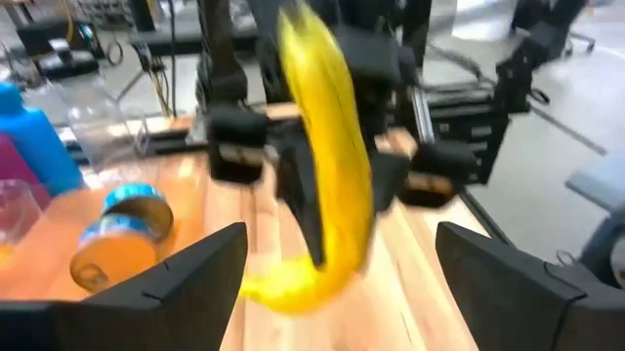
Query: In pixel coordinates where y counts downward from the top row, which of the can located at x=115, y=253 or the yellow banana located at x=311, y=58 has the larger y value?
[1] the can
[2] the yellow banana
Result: 1
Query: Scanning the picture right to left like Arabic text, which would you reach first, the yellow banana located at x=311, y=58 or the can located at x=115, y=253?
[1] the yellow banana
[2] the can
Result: 1
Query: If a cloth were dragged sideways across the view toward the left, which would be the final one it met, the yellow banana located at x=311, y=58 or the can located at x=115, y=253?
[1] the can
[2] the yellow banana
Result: 1
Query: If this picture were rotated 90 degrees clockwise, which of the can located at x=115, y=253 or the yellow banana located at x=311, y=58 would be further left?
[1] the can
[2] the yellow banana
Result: 1
